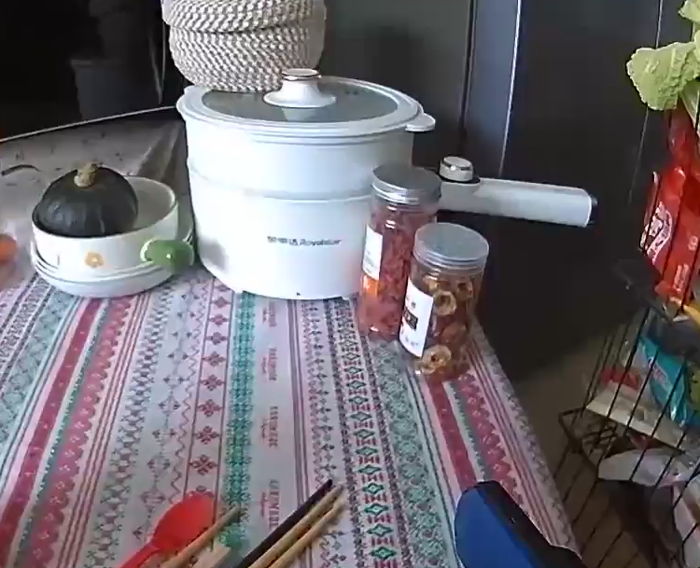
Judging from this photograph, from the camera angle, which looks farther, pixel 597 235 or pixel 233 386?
pixel 597 235

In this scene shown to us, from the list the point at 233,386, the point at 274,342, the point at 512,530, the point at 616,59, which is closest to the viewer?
the point at 512,530

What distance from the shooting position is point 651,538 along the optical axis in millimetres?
452

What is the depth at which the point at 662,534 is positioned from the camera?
441mm

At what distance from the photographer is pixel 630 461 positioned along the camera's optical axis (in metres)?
0.489

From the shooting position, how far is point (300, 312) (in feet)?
1.763

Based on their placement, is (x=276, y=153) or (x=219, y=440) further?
(x=276, y=153)

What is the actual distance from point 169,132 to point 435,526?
24.64 inches

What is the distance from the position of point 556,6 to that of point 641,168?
44.0 centimetres

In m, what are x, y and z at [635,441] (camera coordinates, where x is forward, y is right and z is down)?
(0.510, 0.292, 0.146)

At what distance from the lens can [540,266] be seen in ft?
2.696

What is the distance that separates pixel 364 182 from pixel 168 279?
0.751 feet

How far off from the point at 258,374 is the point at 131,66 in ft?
1.468

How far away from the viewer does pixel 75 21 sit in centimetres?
57.8

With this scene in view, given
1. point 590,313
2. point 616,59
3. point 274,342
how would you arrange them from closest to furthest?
point 274,342, point 616,59, point 590,313

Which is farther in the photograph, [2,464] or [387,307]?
[387,307]

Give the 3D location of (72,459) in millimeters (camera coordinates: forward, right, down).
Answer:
(355, -191, 123)

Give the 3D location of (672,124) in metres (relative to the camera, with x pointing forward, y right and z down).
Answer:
(0.407, 0.271, -0.130)

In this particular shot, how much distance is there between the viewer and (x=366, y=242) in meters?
0.518

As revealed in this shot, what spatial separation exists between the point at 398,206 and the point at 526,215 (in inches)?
7.83

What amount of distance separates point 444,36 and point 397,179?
12.32 inches

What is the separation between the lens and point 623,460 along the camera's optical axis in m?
0.495

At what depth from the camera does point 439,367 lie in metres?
0.470
